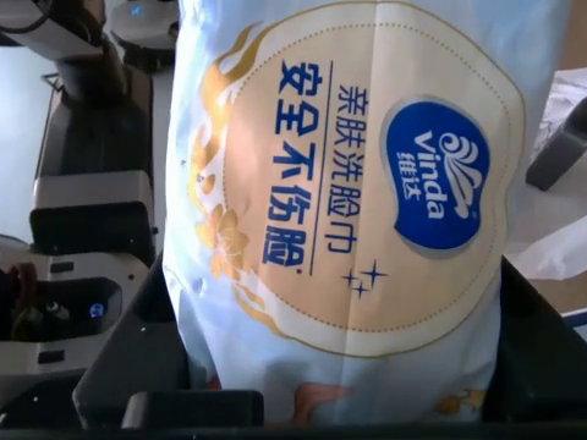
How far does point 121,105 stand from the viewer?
59.7 cm

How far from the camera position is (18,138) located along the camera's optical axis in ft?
5.31

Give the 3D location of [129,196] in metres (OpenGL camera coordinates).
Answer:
(-0.220, 0.032, -0.526)

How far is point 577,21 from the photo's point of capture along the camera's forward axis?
26.13 inches

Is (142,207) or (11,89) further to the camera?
(11,89)

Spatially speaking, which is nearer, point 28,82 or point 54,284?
point 54,284

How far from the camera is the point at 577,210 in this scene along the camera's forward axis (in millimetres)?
486

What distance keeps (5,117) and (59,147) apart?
1.50 meters

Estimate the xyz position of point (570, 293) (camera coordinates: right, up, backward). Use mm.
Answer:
(299, -80, -437)

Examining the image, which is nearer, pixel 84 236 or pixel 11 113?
pixel 84 236

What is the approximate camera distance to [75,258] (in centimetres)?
48.7

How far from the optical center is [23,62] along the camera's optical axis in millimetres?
1873

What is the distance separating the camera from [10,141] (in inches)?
63.37

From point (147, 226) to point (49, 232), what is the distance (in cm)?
12.3

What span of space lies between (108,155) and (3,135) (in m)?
1.46

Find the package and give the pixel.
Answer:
[357,183]

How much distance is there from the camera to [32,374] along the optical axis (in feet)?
1.36

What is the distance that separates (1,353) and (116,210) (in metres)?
0.20
